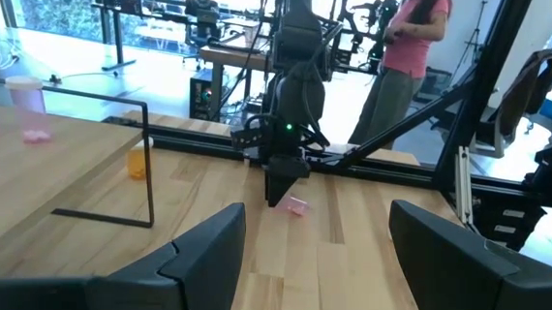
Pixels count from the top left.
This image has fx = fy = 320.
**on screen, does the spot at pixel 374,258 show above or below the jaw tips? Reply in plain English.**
The spot at pixel 374,258 appears below the jaw tips in the picture.

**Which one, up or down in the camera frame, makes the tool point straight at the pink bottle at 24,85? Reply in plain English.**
Up from the camera's view.

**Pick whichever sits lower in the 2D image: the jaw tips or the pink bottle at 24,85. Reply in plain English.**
In the 2D image, the jaw tips appear lower than the pink bottle at 24,85.

